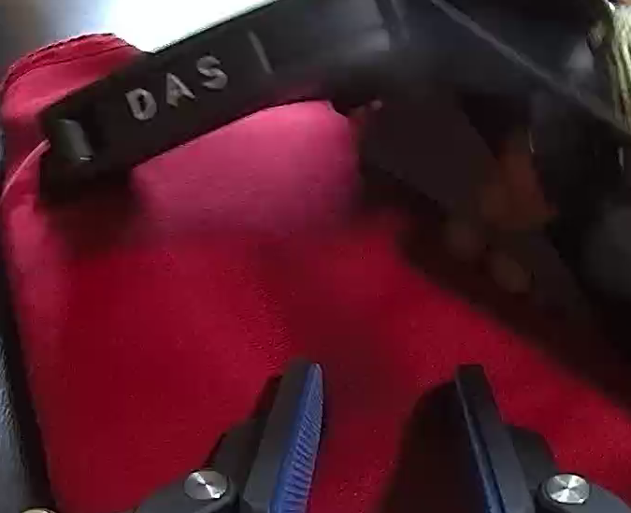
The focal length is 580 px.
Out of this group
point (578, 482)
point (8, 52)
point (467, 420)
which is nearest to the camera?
point (578, 482)

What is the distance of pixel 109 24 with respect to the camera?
1.265 feet

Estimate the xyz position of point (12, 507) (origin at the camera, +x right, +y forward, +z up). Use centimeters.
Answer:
(-9.2, 14.3, -7.6)

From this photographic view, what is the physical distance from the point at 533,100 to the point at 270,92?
58 mm

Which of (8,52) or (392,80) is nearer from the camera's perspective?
(392,80)

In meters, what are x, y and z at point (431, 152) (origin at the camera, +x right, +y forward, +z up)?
(0.026, 0.128, 0.024)

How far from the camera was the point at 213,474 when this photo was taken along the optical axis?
8.4 centimetres

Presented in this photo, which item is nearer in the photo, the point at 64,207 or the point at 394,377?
the point at 394,377

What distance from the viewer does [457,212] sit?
0.446ft

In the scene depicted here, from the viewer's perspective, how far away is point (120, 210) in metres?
0.148

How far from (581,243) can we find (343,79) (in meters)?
0.066

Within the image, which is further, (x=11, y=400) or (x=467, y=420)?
(x=11, y=400)

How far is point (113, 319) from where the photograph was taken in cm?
12.6

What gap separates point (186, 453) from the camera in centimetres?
10.8

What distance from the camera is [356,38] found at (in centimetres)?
11.8

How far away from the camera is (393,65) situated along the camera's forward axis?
4.65 inches

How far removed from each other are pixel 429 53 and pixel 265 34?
37 mm

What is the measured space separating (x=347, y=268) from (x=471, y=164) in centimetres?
4.0

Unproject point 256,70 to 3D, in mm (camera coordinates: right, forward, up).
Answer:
(-14, 123, 41)

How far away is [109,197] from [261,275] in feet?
0.163

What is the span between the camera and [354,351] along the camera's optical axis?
0.128 m

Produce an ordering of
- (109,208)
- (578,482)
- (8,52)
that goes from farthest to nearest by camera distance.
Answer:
1. (8,52)
2. (109,208)
3. (578,482)

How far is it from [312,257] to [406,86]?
0.157 feet
